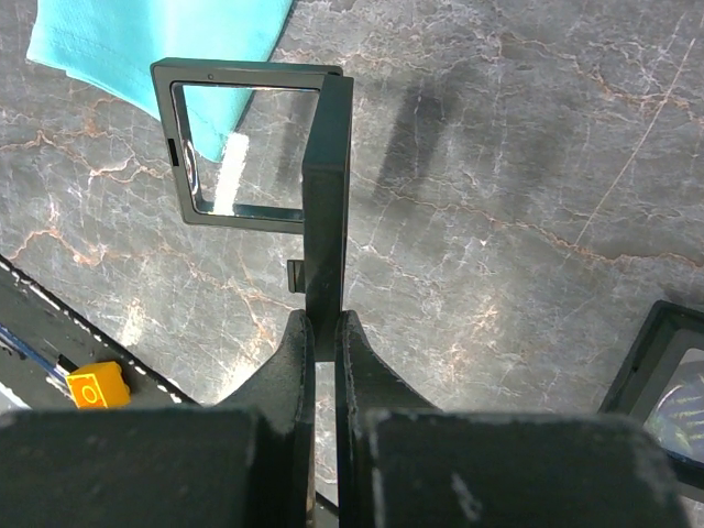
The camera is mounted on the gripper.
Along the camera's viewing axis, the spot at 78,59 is 0.220 m out.
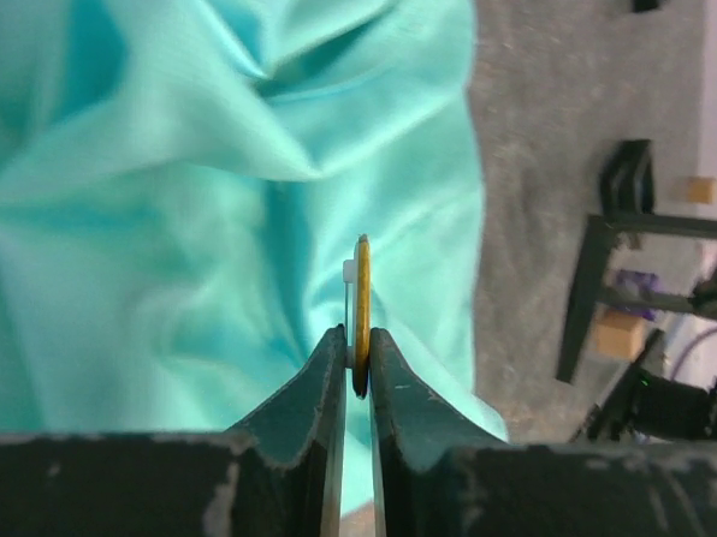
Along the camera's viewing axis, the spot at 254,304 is 0.185 m out.
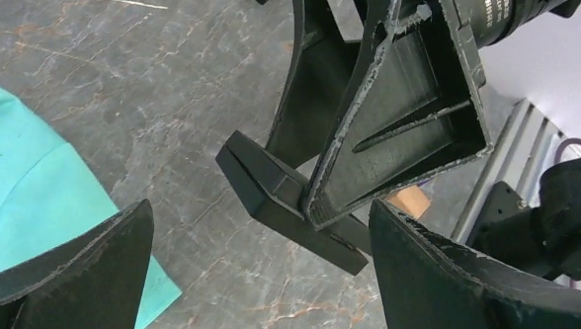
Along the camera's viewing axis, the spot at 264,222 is 0.177 m out.
